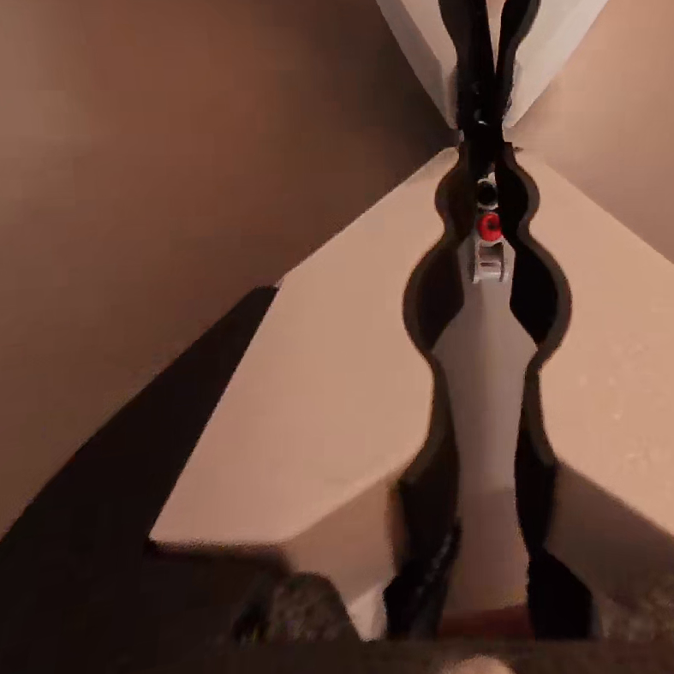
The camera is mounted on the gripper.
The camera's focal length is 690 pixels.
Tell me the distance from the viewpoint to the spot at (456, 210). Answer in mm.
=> 114 millimetres
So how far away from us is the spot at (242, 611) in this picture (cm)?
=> 6.6 centimetres
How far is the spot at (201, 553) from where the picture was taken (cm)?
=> 7.2 centimetres
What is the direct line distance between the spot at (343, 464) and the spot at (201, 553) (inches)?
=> 0.6 inches
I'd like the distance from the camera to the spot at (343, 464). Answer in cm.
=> 7.5 centimetres
